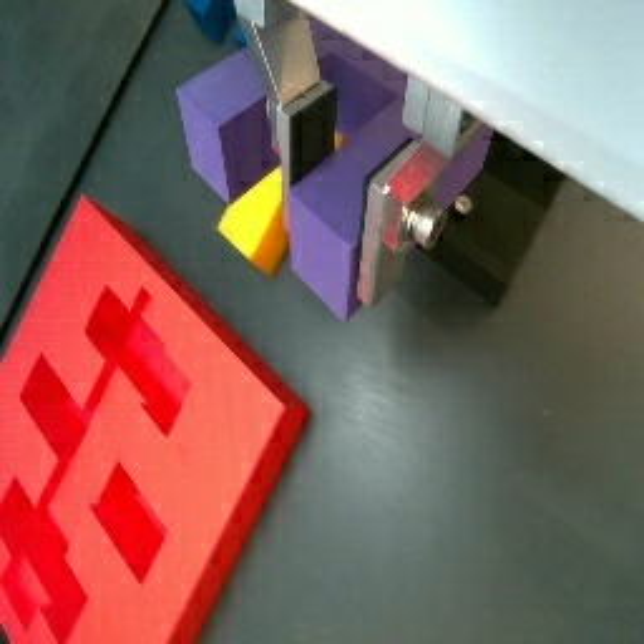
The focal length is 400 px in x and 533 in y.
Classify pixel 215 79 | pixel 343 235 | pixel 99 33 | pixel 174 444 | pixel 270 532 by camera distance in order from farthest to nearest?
pixel 99 33
pixel 270 532
pixel 174 444
pixel 215 79
pixel 343 235

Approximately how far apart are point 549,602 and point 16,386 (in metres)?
0.41

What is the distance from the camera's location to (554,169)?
25.2cm

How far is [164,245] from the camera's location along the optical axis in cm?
36.2

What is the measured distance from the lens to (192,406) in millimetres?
268

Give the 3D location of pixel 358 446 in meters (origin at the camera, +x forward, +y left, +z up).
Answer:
(0.282, -0.031, -0.065)

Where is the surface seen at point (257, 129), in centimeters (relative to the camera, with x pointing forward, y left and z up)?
(18.2, 2.6, 6.8)

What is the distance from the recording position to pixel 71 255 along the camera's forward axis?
1.059ft

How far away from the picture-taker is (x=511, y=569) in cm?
24.2

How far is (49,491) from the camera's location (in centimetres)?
30.3

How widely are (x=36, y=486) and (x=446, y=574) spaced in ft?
1.00

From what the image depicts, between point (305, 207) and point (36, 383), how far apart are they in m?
0.30

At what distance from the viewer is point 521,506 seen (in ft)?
0.80

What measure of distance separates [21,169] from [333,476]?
1.227 feet

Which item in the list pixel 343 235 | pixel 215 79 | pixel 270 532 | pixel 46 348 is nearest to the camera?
pixel 343 235

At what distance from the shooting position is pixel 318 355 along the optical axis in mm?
301

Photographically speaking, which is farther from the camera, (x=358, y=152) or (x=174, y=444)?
(x=174, y=444)

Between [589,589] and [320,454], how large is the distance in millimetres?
174

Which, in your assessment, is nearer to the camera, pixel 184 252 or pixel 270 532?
pixel 270 532

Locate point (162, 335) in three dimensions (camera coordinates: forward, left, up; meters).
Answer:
(0.295, 0.114, -0.006)

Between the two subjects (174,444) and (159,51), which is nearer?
(174,444)

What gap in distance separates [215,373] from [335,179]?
0.15m

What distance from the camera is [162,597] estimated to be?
25.5 cm
